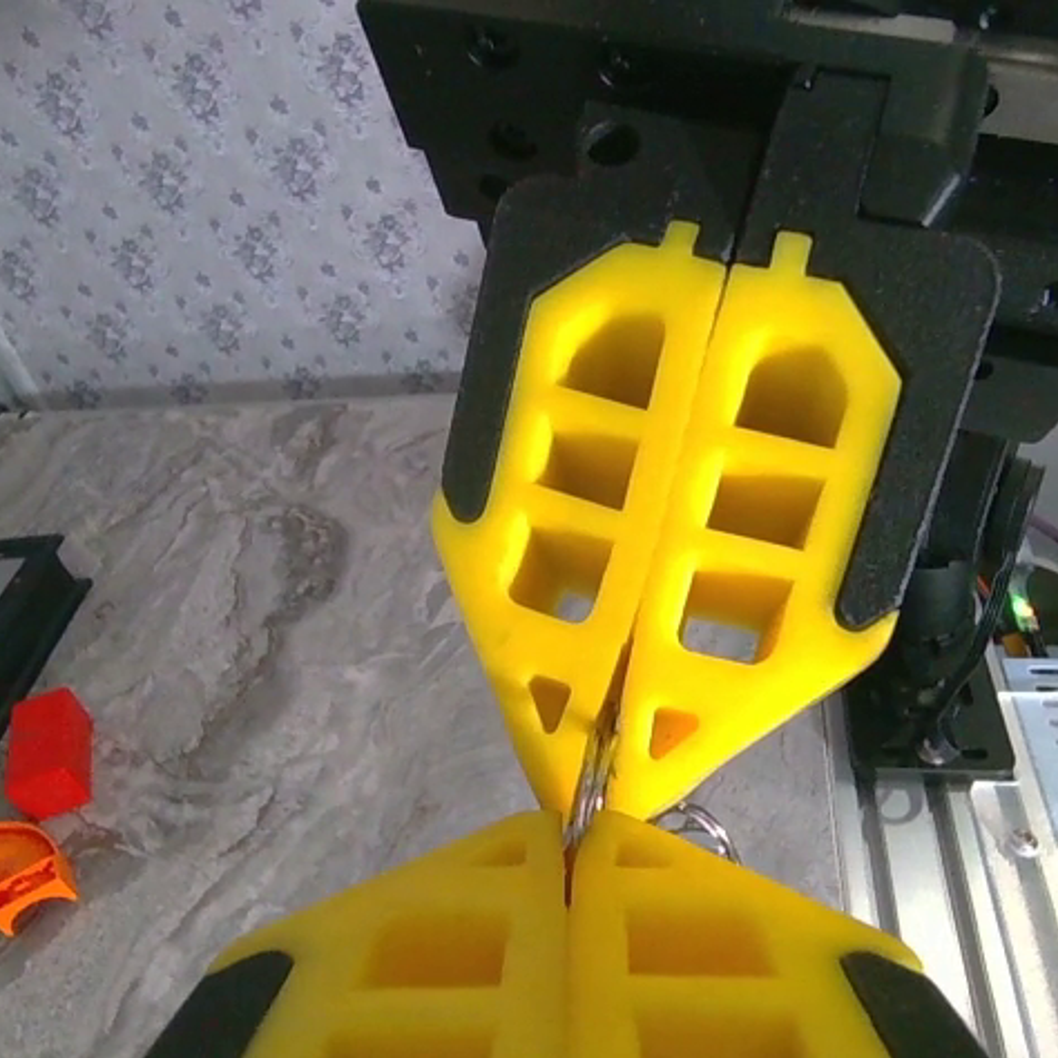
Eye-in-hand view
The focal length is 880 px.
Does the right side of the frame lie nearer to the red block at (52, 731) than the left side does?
no

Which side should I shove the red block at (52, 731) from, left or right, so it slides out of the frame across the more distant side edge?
left

